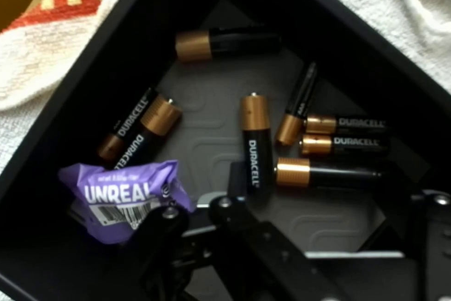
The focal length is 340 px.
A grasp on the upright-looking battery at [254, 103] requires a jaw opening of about 1.3 cm.
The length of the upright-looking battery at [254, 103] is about 4.9 cm.
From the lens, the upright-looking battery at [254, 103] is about 15.7 cm away.
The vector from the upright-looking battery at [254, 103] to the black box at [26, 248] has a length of 12.1 cm.
